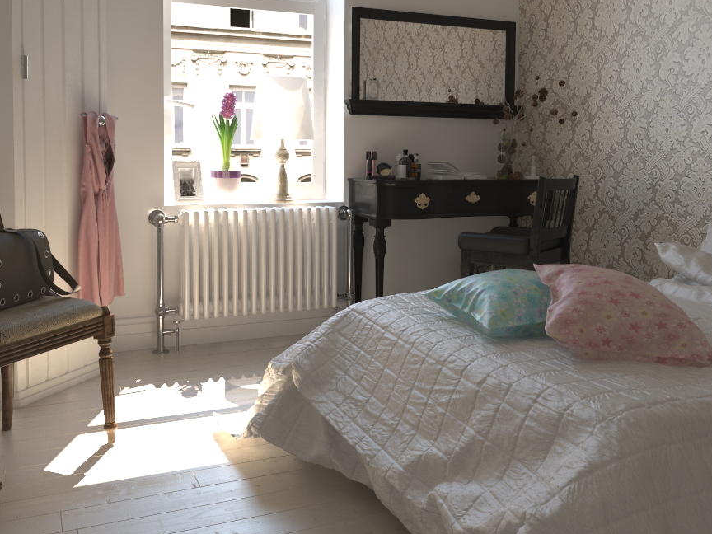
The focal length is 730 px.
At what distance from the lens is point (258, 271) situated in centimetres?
367

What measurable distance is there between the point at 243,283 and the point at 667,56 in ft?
7.38

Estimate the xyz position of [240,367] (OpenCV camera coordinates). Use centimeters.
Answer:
(-52, 44, 329)

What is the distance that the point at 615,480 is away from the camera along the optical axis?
1.19 m

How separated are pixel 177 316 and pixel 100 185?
0.87 metres

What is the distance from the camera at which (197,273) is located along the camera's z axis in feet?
11.4

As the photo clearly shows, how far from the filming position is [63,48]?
110 inches

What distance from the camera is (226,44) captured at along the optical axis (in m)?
3.76

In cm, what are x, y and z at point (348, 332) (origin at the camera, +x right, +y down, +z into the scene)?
(-2, 19, 219)

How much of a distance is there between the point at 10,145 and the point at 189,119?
125 cm

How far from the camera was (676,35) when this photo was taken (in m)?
3.21

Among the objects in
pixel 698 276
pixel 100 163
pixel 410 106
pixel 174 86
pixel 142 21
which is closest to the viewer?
pixel 698 276

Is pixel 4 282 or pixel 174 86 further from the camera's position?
pixel 174 86

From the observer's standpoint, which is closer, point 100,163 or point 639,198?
point 100,163

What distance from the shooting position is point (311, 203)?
3.83m

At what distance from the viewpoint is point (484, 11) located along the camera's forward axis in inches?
161

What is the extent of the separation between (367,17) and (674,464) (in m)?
3.07

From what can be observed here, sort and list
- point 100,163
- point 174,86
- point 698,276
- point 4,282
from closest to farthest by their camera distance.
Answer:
point 4,282 → point 698,276 → point 100,163 → point 174,86

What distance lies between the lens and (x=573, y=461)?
4.12 ft

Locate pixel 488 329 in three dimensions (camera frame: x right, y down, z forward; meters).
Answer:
(0.31, 0.14, 1.73)

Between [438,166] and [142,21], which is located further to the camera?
[438,166]

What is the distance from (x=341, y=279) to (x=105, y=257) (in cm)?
134

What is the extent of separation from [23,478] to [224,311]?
1467mm
